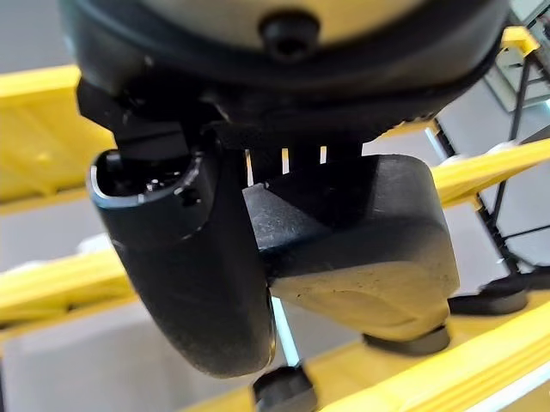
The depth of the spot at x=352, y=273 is 0.090m.
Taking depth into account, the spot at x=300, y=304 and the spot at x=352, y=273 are 0.027m apart.
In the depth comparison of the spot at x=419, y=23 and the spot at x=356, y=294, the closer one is the spot at x=419, y=23.
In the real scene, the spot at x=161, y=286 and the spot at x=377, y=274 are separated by 0.072m, point to point.
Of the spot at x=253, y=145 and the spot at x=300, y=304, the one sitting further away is the spot at x=300, y=304.
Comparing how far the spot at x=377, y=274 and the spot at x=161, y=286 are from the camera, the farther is the spot at x=377, y=274.
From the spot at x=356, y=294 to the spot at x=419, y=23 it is 0.090m.
